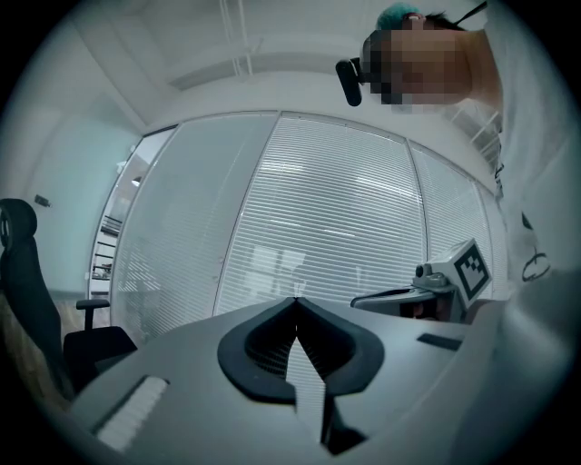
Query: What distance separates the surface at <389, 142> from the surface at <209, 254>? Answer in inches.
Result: roughly 60.0 in
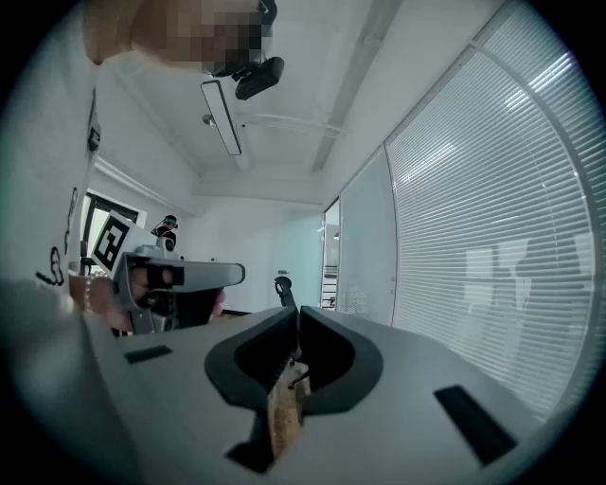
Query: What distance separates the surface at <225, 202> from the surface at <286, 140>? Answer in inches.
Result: roughly 76.2 in
